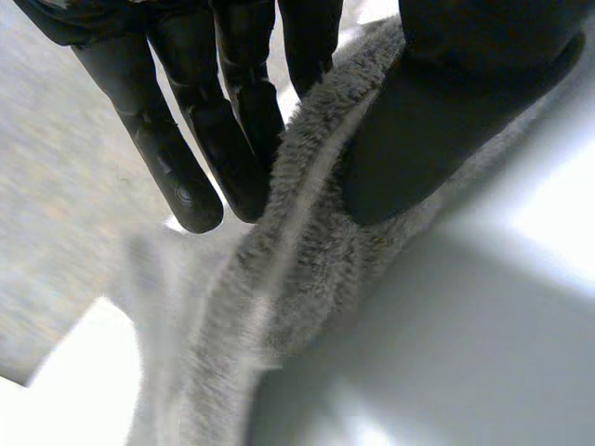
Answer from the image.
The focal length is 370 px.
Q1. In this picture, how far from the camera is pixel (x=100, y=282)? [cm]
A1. 61.8

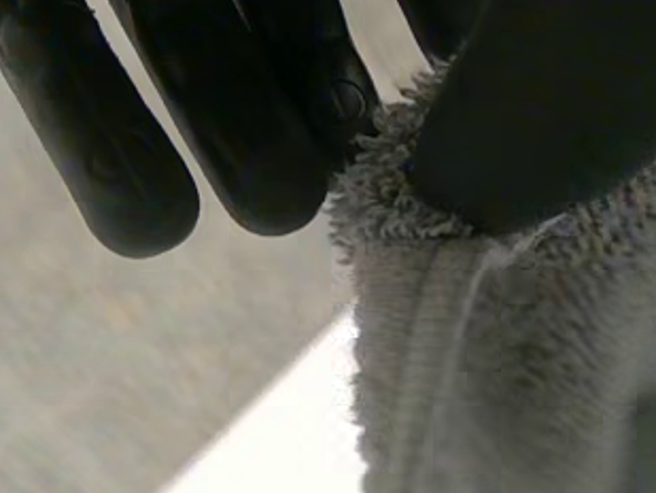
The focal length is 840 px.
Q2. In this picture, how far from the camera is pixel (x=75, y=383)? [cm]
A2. 73.3

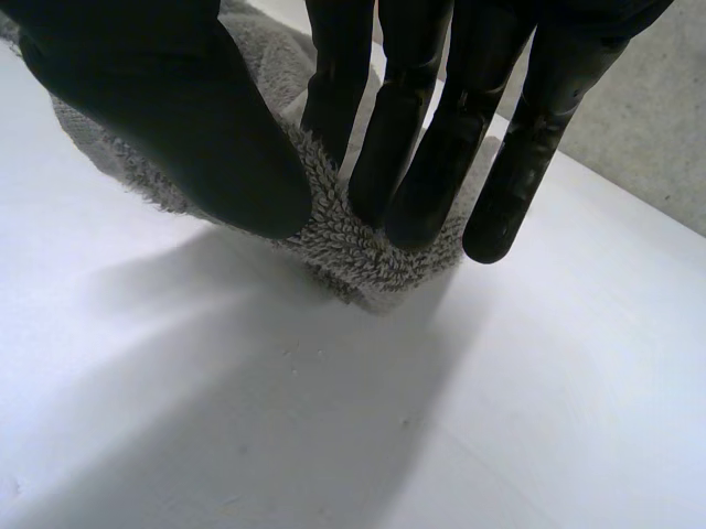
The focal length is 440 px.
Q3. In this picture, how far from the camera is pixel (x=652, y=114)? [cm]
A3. 52.7

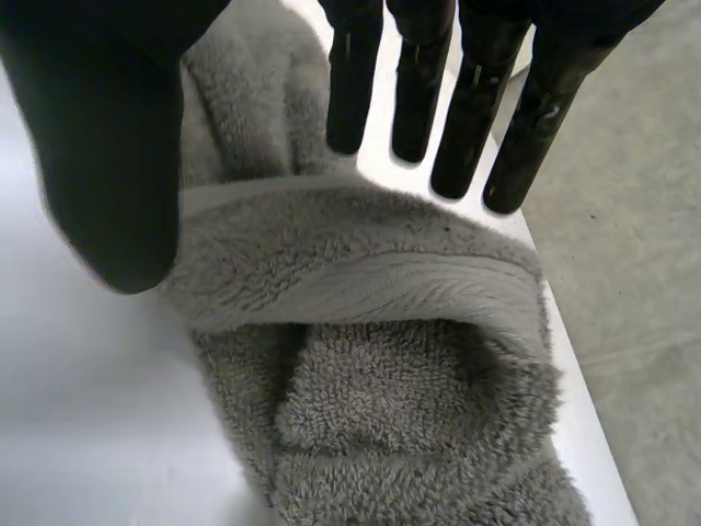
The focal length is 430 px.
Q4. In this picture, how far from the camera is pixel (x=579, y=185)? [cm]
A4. 71.3

